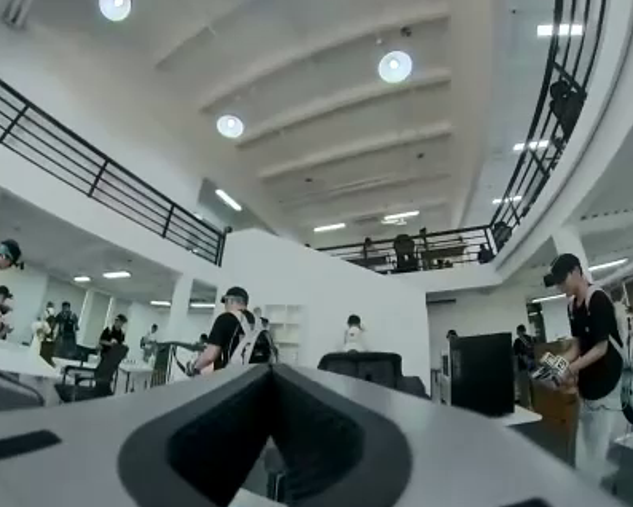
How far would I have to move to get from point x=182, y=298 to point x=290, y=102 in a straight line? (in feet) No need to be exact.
15
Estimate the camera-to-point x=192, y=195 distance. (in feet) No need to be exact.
15
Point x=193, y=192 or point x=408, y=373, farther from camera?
point x=193, y=192
